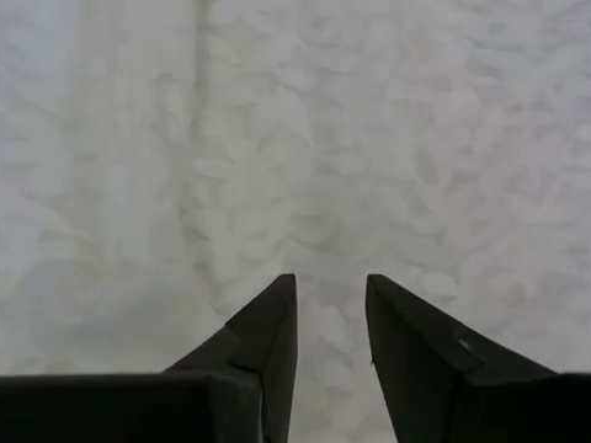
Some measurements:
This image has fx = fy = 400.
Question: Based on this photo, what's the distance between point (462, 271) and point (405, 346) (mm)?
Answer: Around 117 millimeters, point to point.

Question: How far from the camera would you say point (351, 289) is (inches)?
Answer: It's about 6.6 inches away.

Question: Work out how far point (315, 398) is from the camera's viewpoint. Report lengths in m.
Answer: Roughly 0.157 meters from the viewpoint.

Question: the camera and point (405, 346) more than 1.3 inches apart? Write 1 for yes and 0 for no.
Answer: 1

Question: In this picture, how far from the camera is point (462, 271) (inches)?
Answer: I'd say 7.1 inches.

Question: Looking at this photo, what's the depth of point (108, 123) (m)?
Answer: The depth is 0.154 meters.

